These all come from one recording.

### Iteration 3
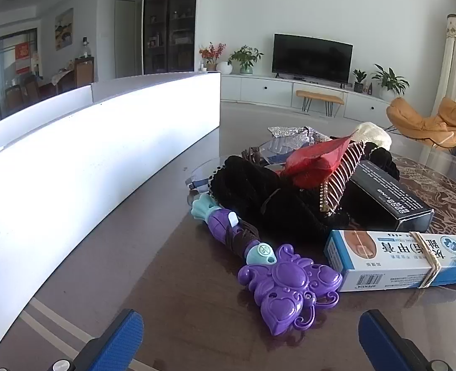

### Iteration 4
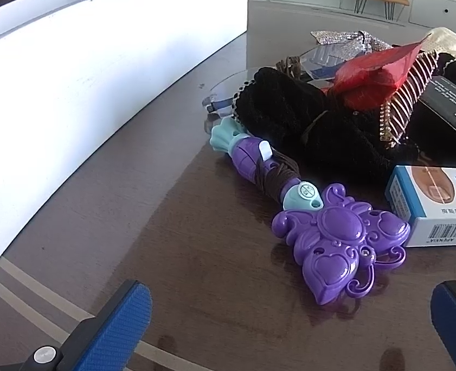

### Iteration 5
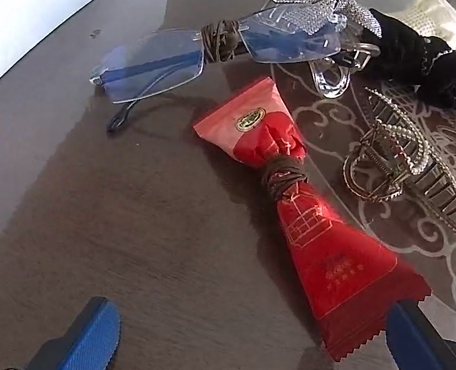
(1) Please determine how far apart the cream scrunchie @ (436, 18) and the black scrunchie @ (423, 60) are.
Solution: 93 mm
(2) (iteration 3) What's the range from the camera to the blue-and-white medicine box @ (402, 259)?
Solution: 148 mm
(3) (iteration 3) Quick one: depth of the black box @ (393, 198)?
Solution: 202 mm
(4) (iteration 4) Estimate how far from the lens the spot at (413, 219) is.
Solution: 144 mm
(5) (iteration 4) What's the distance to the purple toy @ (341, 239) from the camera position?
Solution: 140 mm
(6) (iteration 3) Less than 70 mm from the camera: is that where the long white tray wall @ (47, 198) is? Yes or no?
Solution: No
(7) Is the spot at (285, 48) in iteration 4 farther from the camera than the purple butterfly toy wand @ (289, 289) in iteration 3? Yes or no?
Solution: Yes
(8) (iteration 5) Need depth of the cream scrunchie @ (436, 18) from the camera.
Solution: 271 mm
